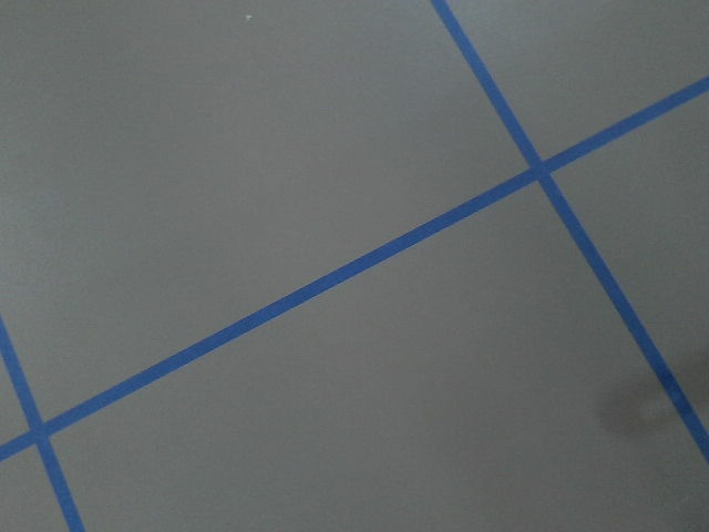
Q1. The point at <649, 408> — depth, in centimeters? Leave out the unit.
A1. 34.4

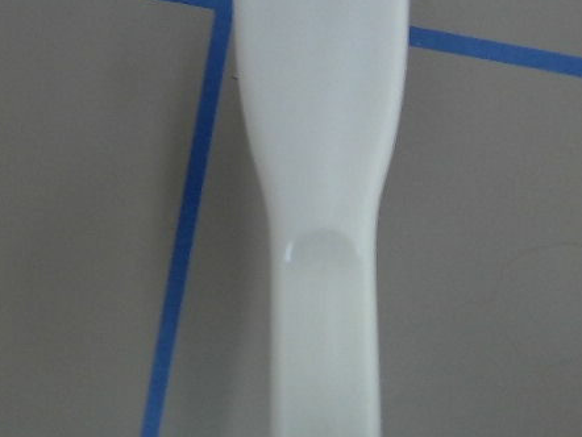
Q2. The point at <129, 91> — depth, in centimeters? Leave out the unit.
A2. 32.4

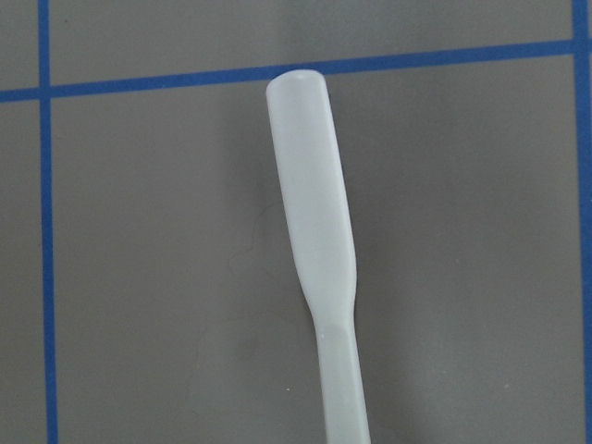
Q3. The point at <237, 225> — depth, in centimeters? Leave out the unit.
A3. 32.2

